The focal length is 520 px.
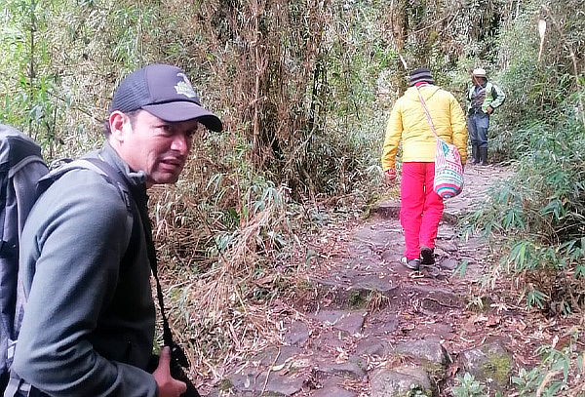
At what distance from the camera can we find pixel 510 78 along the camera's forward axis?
972 cm

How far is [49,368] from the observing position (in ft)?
3.76

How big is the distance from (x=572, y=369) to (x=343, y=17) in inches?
170

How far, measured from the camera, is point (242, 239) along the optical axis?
4625mm

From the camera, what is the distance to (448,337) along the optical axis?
12.2 ft

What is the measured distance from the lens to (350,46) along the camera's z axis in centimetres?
617

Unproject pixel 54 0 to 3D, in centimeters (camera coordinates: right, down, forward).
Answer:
(-234, -194, 514)

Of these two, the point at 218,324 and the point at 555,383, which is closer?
the point at 555,383

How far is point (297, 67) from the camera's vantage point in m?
5.70

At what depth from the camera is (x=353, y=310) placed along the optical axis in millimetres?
4262

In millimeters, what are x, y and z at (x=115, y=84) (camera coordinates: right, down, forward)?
(-1851, -1193, 5488)

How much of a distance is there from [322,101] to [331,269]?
88.5 inches

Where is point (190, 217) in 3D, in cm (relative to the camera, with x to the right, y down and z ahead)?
(-102, 18, 523)

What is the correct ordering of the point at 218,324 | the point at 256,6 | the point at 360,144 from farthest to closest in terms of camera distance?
the point at 360,144 > the point at 256,6 > the point at 218,324

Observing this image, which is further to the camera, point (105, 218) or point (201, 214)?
point (201, 214)

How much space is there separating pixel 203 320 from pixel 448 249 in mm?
2501

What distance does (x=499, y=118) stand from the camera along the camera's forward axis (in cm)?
1051

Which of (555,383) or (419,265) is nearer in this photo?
(555,383)

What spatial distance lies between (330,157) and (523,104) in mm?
4768

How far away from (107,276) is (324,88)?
5267 mm

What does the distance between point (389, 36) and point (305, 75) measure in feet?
15.6

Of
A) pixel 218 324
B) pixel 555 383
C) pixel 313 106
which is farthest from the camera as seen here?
pixel 313 106

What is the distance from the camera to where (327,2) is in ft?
18.4
